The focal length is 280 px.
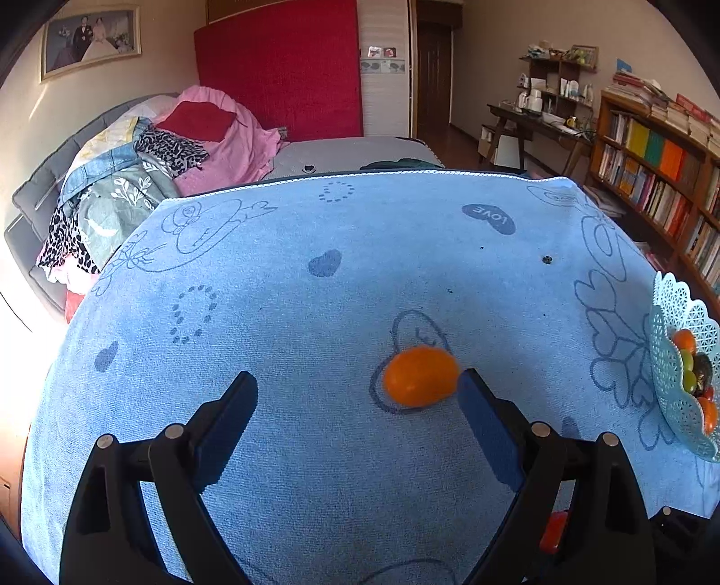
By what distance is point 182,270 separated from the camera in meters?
0.253

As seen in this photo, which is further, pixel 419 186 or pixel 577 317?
pixel 419 186

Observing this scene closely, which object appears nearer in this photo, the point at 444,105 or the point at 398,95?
the point at 398,95

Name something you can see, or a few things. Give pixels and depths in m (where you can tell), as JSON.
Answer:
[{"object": "bookshelf", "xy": [652, 179]}, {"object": "blue towel", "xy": [314, 293], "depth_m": 0.228}, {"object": "desk", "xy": [535, 121], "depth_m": 1.292}, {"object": "orange fruit", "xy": [420, 375], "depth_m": 0.145}]

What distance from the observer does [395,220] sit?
11.99 inches

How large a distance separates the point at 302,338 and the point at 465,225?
0.731 feet

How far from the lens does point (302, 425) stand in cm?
15.2

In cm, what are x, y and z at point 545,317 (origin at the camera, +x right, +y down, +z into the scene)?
(16.2, 1.8, 19.8)

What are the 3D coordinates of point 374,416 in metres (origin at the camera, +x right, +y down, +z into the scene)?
(0.010, 0.072, 0.156)

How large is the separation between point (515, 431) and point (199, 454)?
0.313ft

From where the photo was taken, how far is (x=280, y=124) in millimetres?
2422

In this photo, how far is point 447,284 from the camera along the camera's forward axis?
0.758 feet

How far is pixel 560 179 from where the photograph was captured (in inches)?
16.29

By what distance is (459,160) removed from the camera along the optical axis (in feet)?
8.800

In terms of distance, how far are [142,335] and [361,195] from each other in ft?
1.022

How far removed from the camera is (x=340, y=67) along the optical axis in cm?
204.8

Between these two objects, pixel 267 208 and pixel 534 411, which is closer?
pixel 534 411

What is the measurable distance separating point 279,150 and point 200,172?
101.3cm
